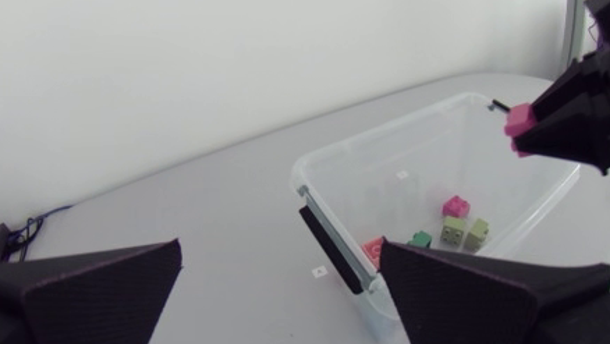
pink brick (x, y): (x=518, y=119)
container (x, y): (x=318, y=208)
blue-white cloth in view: no
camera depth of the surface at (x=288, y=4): 56.2 cm
